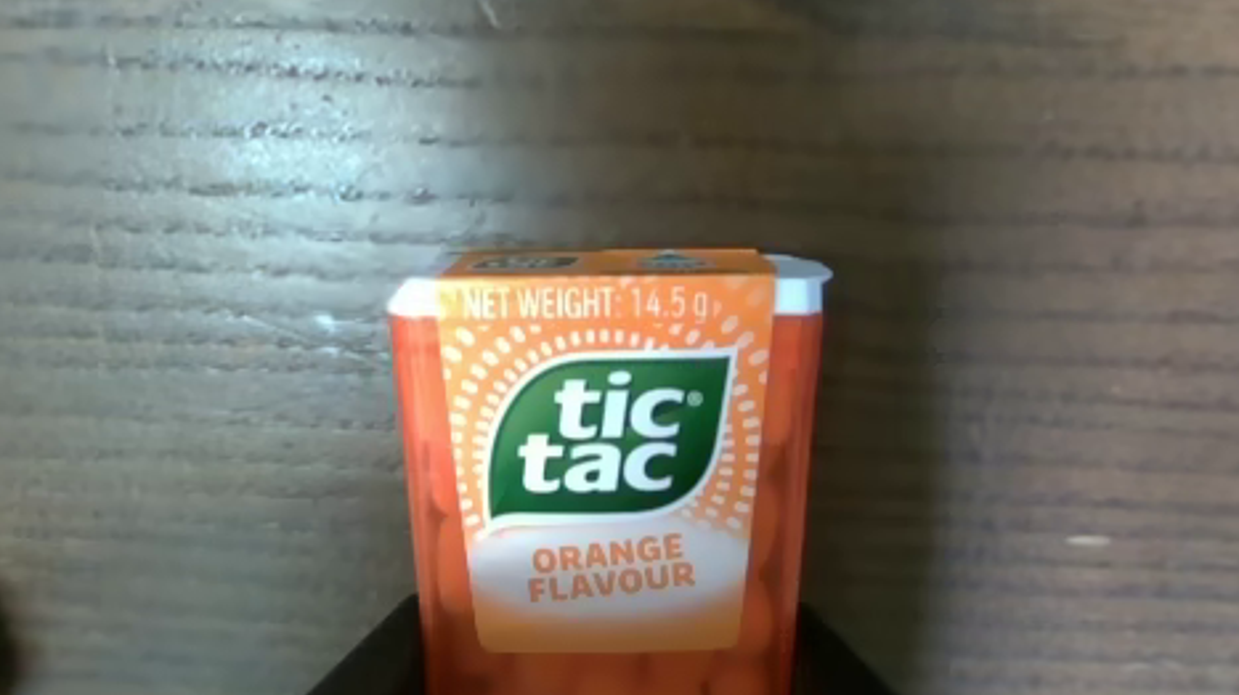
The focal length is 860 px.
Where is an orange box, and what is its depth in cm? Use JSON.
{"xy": [606, 367], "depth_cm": 7.1}
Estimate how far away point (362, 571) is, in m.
0.092
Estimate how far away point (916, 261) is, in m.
0.087
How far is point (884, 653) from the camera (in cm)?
9.8
